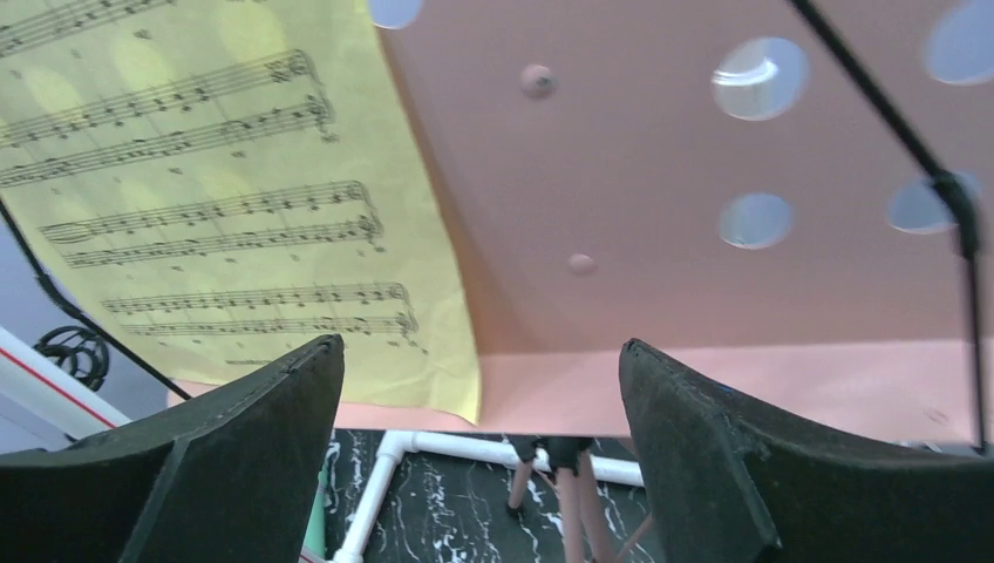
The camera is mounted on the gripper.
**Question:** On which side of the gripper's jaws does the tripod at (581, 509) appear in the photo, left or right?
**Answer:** right

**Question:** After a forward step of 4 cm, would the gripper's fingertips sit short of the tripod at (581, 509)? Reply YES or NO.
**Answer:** NO.

